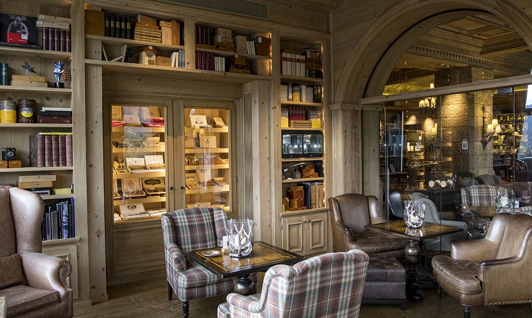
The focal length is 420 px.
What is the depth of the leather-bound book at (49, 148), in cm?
429.3
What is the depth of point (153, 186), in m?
5.449
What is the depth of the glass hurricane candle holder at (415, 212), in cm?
448.4
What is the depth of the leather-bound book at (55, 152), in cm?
432.8
